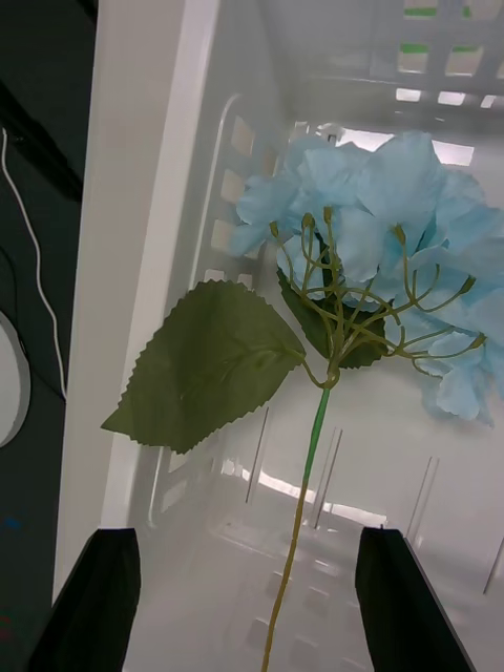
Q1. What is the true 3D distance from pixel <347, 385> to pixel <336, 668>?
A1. ~6.1 inches

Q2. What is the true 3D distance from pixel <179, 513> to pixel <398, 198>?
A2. ~8.5 inches

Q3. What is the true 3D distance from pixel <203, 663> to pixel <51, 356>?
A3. ~10.3 inches

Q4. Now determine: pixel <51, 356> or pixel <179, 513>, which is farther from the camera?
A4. pixel <51, 356>

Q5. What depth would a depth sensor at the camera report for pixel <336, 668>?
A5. ~8.6 inches

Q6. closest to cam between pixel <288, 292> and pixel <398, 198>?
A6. pixel <398, 198>

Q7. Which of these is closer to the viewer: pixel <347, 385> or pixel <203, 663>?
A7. pixel <203, 663>

